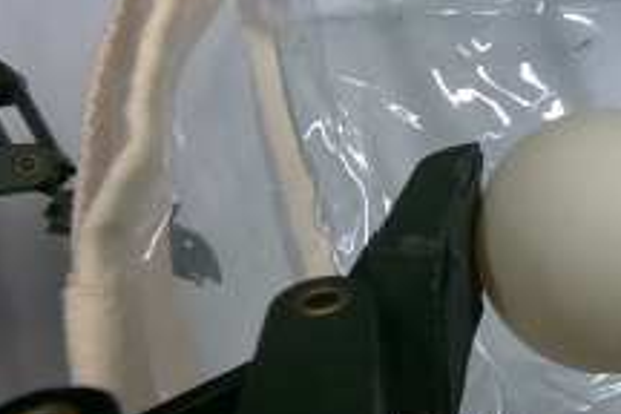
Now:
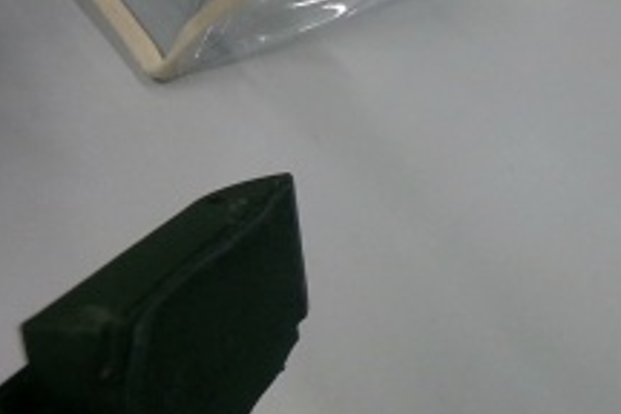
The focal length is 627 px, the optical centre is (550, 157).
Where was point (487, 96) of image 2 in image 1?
out of view
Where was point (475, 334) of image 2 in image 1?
out of view
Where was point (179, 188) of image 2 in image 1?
out of view
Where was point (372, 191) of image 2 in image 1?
out of view
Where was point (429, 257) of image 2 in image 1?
out of view
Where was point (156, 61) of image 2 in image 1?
out of view
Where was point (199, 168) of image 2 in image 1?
out of view
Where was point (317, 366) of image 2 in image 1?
out of view
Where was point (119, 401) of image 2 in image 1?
on the gripper
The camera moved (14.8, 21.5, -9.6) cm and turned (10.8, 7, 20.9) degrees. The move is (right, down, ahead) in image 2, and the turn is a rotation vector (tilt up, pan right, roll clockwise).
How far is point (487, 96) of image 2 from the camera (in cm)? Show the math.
Match in image 1: out of view, so can't triangulate
Depth: about 31.7 cm
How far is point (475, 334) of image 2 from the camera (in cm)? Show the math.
Match in image 1: out of view, so can't triangulate
Depth: about 23.9 cm
